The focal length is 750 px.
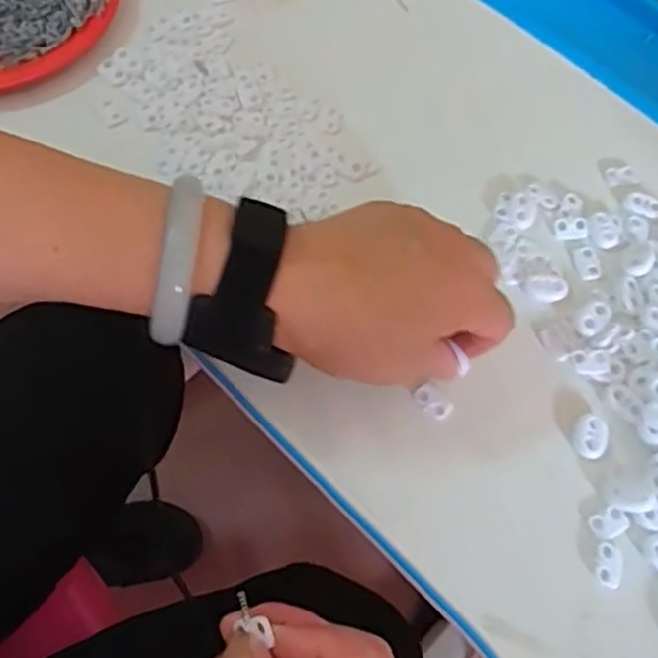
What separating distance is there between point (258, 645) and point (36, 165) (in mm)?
199

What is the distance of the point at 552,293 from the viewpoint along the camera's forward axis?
39.9 centimetres

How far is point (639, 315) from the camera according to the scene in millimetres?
397

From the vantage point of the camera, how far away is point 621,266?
16.05 inches

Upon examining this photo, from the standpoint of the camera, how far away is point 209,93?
1.411 ft

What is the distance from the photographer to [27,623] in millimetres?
530

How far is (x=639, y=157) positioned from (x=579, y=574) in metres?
0.24

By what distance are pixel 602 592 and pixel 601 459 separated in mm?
60

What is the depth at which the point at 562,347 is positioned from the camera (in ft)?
1.28

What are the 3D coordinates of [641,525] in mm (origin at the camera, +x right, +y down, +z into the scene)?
(140, 88, 358)

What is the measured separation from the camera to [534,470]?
36.9cm

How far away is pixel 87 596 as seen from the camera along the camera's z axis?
1.862 ft

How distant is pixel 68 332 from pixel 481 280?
325 millimetres

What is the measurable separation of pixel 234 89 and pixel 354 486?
23.7cm

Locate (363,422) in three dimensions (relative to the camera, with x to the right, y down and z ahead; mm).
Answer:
(16, 44, 371)

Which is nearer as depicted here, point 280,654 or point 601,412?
point 280,654

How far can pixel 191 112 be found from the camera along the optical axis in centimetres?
42.3

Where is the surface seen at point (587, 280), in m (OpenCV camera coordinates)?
(0.135, -0.027, 0.407)

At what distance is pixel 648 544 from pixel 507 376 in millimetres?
96
